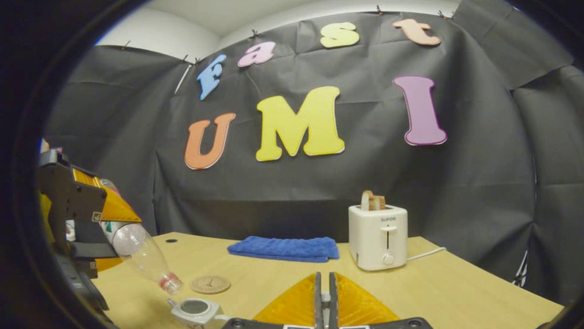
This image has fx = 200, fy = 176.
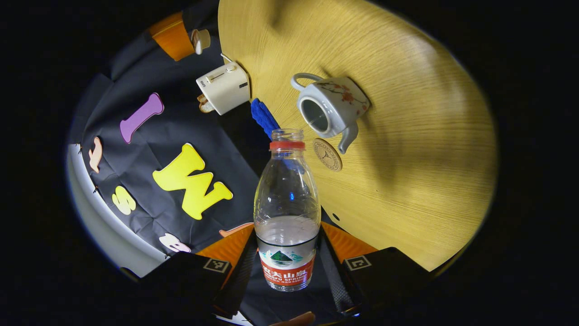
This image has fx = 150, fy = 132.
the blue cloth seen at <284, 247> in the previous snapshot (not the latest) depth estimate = 0.59 m
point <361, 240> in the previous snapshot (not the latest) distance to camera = 0.39 m
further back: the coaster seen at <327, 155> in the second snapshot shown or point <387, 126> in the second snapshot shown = the coaster seen at <327, 155> in the second snapshot shown
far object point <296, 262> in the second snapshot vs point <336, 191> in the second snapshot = point <336, 191> in the second snapshot
